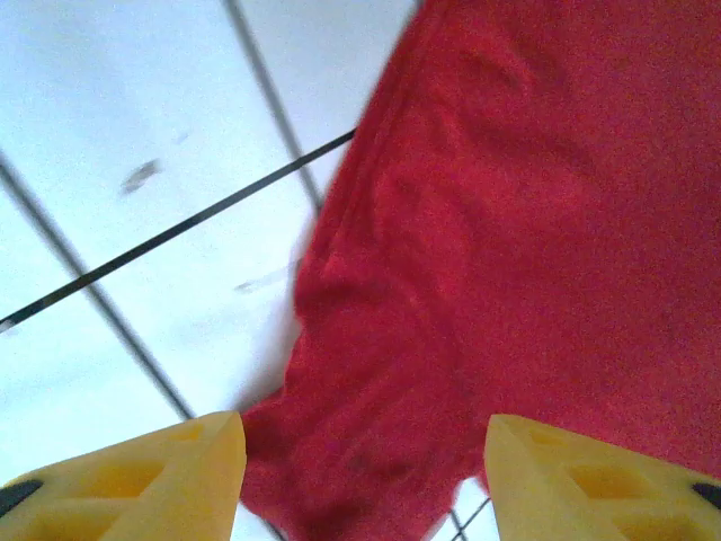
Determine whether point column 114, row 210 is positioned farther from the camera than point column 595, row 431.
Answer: nope
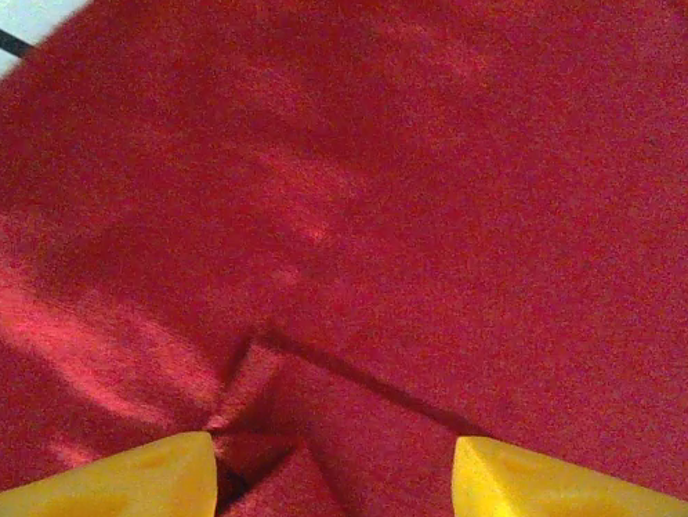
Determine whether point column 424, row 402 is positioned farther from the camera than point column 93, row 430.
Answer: yep
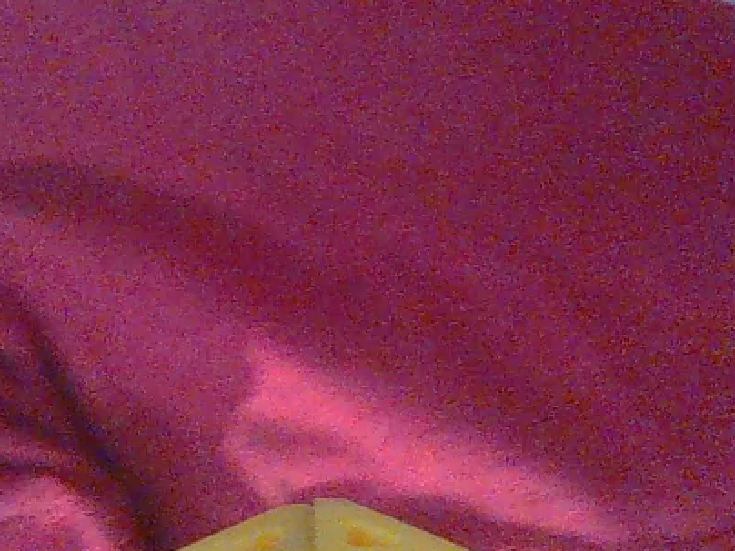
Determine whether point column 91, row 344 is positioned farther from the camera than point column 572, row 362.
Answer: yep
